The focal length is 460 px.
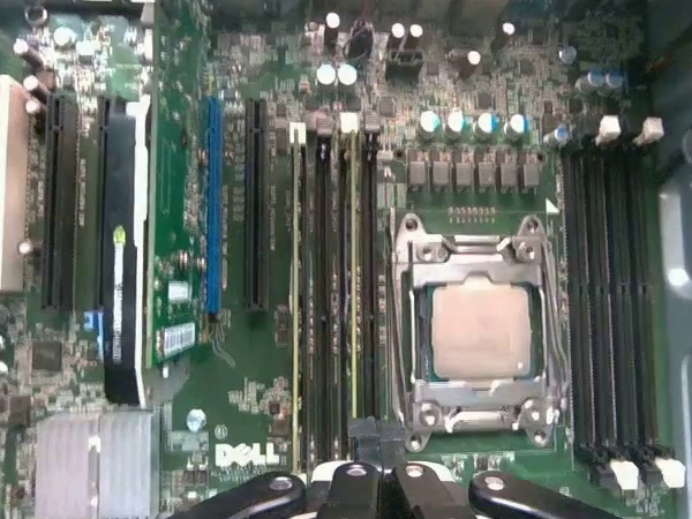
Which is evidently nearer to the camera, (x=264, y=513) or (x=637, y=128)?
(x=264, y=513)

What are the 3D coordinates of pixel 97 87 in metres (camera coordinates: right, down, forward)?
(-0.109, -0.075, 0.199)

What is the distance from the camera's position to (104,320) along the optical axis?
12.5 centimetres

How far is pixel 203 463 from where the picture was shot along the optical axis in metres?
0.190

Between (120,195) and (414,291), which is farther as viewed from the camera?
(414,291)

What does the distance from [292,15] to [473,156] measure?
0.343 feet

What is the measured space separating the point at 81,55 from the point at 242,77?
7.0 centimetres

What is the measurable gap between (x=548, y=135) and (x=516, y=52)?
1.69 inches

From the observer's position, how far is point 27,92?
0.190 meters

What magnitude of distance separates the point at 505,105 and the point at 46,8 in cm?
21.0

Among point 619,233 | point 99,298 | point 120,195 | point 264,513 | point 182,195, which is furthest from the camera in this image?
point 619,233

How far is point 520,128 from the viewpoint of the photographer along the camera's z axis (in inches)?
8.01

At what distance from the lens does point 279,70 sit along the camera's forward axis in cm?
20.6

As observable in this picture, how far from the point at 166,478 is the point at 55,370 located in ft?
0.210

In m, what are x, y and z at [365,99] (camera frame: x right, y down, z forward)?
(0.009, -0.072, 0.208)

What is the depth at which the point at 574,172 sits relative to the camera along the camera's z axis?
208mm

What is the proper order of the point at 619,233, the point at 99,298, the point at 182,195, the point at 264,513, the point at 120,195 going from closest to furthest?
the point at 264,513, the point at 120,195, the point at 182,195, the point at 99,298, the point at 619,233

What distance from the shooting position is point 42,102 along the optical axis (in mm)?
194

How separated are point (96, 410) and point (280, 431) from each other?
7.7 centimetres

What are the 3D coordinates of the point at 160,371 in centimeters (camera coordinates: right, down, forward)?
(-5.7, 3.4, 13.9)

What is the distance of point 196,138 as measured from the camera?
0.554 ft

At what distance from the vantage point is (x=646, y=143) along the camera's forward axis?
202 mm

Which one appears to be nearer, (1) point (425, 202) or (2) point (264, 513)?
(2) point (264, 513)
